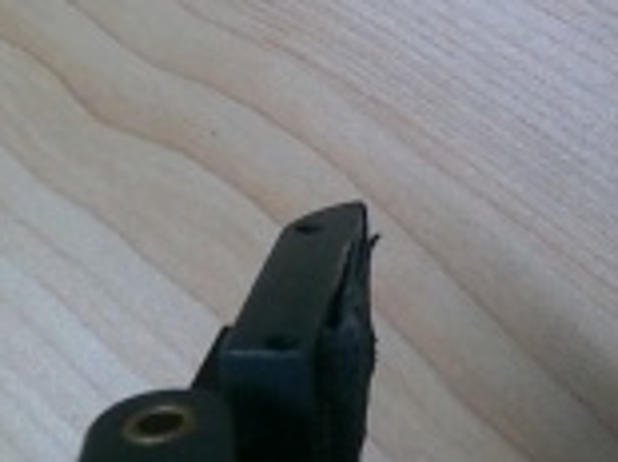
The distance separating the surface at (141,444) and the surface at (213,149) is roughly 100 mm.
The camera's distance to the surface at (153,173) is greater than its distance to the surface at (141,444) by 97 mm.
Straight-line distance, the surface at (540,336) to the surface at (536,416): 13 mm.
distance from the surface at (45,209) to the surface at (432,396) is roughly 81 mm
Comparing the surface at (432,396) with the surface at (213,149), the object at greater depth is the surface at (213,149).
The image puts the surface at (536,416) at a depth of 131 mm.
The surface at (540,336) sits 135 mm from the camera.
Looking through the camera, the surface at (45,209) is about 170 mm away.
